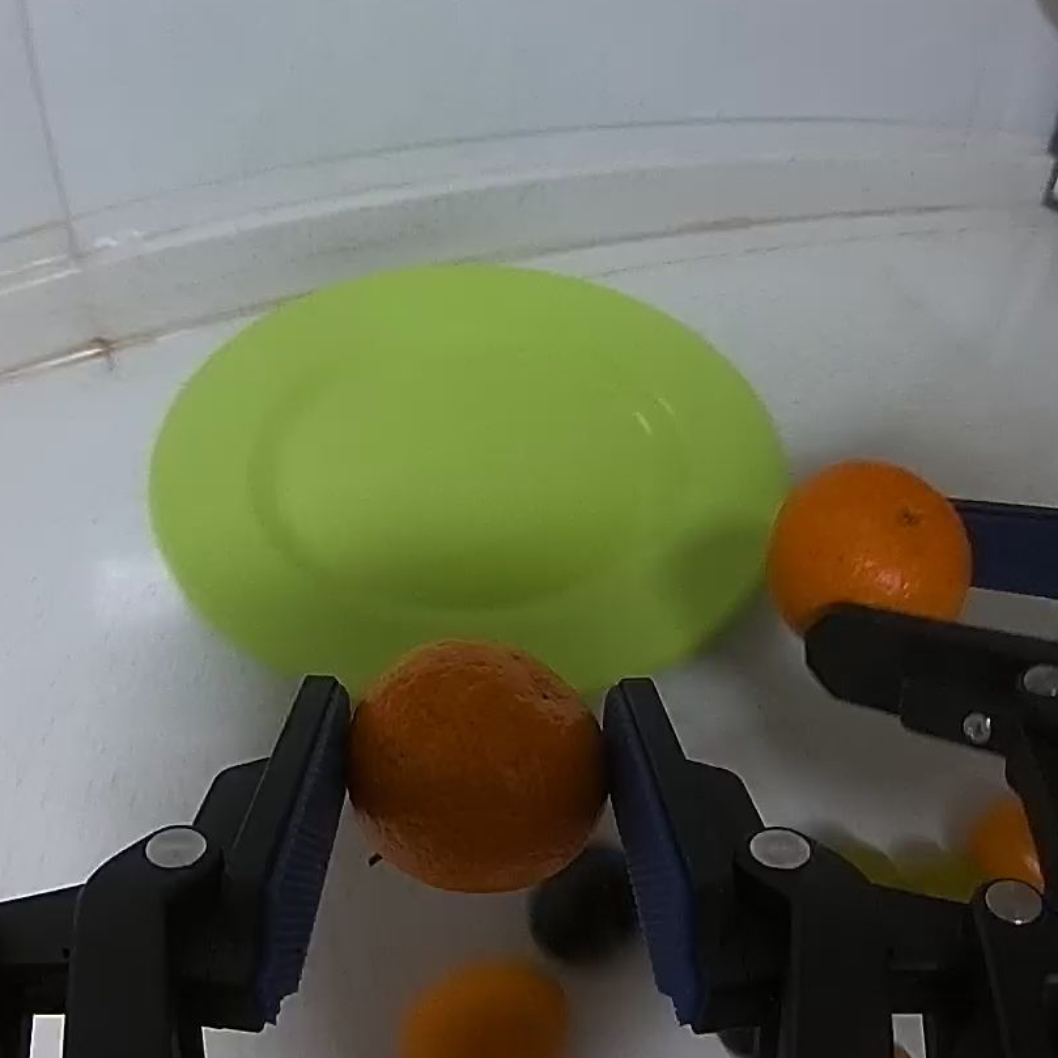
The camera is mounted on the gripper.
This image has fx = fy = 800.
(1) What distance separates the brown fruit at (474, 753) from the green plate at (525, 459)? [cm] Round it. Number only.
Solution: 19
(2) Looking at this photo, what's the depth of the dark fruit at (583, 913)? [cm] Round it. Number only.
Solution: 16
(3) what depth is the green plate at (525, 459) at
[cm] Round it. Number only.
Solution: 28
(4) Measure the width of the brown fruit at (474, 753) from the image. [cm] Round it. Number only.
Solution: 4
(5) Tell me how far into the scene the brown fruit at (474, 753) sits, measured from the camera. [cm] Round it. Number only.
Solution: 10
